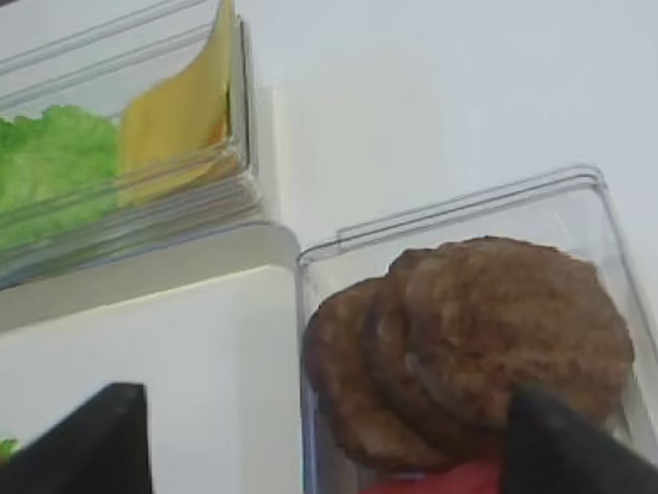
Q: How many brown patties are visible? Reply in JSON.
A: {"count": 3}
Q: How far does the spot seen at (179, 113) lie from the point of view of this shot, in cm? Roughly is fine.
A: 47 cm
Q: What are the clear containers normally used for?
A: Holding and storing food
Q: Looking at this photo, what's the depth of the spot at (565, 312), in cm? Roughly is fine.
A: 33 cm
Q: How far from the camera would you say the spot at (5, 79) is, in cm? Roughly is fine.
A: 58 cm
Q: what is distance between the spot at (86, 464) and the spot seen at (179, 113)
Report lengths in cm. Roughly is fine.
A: 39 cm
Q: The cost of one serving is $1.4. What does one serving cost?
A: One serving costs $1.4.
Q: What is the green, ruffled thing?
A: It looks like a piece of lettuce.
